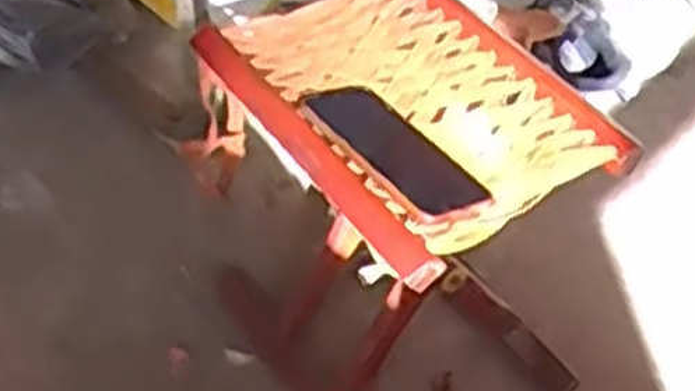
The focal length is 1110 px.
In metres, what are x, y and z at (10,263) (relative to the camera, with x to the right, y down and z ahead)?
(-0.352, 0.071, 1.189)

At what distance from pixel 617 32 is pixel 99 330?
675 mm

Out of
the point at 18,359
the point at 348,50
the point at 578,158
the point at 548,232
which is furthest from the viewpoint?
the point at 548,232

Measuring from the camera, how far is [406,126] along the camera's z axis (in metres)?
0.903

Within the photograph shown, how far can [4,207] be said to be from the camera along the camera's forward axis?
4.014 feet

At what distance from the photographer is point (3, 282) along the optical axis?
1173 millimetres

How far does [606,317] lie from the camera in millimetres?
1189

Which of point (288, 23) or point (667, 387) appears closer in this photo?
point (288, 23)

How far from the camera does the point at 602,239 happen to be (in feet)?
4.089

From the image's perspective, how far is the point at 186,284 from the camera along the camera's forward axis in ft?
3.762

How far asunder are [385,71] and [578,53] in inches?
17.77

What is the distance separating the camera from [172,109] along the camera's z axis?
1297 mm

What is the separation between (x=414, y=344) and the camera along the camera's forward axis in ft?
3.631

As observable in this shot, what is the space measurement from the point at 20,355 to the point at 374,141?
1.513 feet

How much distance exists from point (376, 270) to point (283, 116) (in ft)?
0.635

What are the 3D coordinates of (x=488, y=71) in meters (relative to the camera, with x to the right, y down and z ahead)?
(0.119, -0.104, 0.931)

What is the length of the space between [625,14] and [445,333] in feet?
1.540

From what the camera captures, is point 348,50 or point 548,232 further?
point 548,232

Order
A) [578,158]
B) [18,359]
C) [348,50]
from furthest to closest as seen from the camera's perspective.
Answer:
[18,359] > [348,50] > [578,158]

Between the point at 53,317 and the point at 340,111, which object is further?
the point at 53,317

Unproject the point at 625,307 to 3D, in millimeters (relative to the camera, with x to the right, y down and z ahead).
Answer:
(303, 123, 1199)

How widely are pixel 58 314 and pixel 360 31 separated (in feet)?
1.464

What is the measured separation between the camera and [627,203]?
4.202 feet
